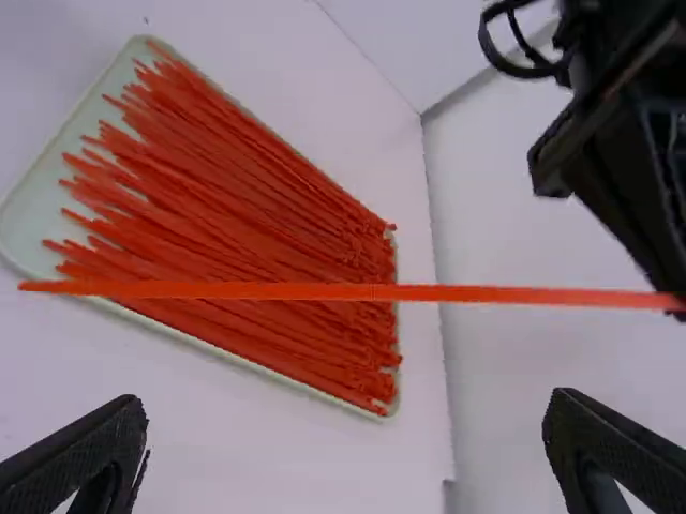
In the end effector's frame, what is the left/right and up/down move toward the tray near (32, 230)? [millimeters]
192 mm to the left, then 21 mm down

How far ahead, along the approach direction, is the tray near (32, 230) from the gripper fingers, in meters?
0.166 m

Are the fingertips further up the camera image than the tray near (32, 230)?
no

